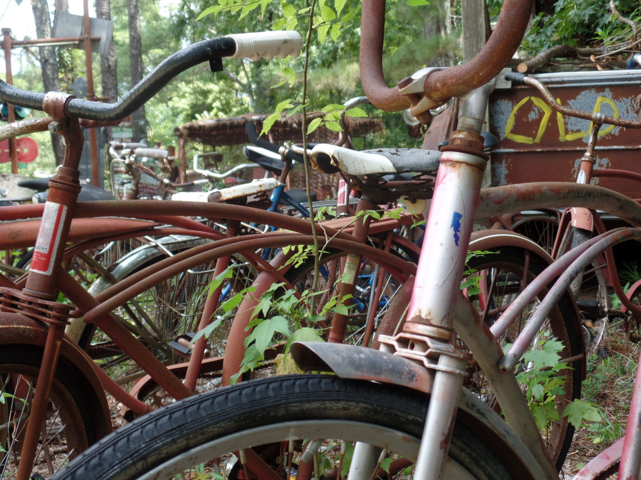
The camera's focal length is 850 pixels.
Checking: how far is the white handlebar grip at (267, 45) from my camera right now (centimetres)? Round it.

138 centimetres or so.

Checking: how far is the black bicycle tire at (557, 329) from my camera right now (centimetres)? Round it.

182 centimetres or so.

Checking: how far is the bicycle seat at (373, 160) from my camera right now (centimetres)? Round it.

169 centimetres or so.

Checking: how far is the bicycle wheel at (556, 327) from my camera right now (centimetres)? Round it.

182 centimetres or so.

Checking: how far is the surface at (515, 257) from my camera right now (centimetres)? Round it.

188 centimetres or so.

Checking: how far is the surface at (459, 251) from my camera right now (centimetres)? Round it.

115 centimetres or so.

